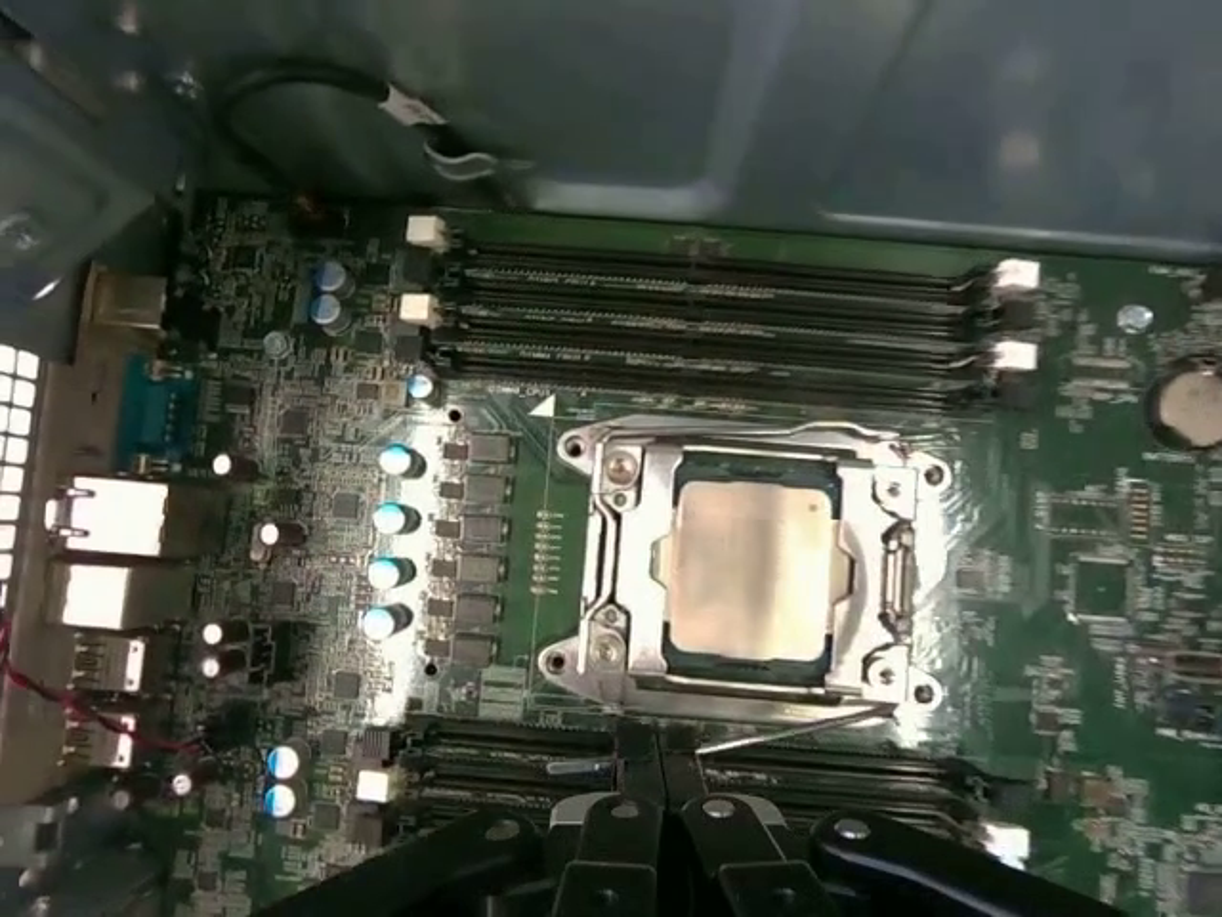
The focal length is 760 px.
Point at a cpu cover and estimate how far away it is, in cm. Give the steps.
Location: (627, 554)
Opposite edges: (584, 561), (937, 580)
Size in the image = sqrt((937 - 584)^2 + (580 - 561)^2) = 354 px
Real size: about 9.1 cm
Distance = focal length * real size / size in the image = 760 * 9.1 / 354 = 19.5 cm
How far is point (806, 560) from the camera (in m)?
0.188
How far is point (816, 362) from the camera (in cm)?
19.8
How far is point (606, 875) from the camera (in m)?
0.088
